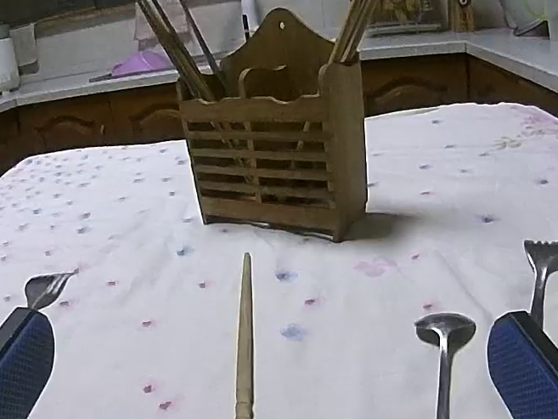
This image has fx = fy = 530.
How wide does the wooden slatted utensil holder at column 278, row 150 measure? Measure in centimeters. Tell me briefly.

Roughly 15.7 centimetres.

Measure the straight-line distance from the wooden slatted utensil holder at column 278, row 150 to the spoon at column 448, row 331. Measure in centimeters. Tell me briefly.

Looks like 20.4 centimetres.

